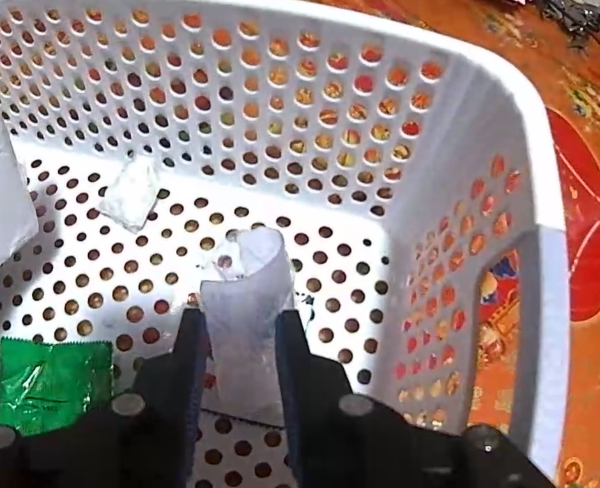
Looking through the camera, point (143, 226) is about 0.22 m away.
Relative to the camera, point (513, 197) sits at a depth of 0.12 m.
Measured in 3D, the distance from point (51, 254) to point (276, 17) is 0.17 m.
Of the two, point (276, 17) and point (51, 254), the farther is point (51, 254).
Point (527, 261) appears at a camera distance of 0.11 m.
